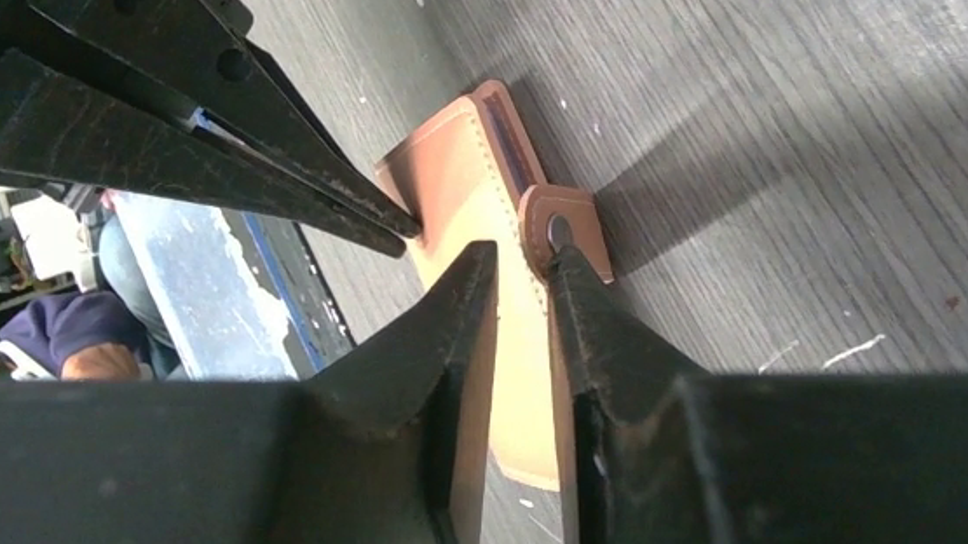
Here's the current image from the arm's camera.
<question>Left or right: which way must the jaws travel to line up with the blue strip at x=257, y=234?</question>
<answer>I'm going with left.</answer>
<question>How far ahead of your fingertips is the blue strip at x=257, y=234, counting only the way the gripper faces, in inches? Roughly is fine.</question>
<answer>7 inches.</answer>
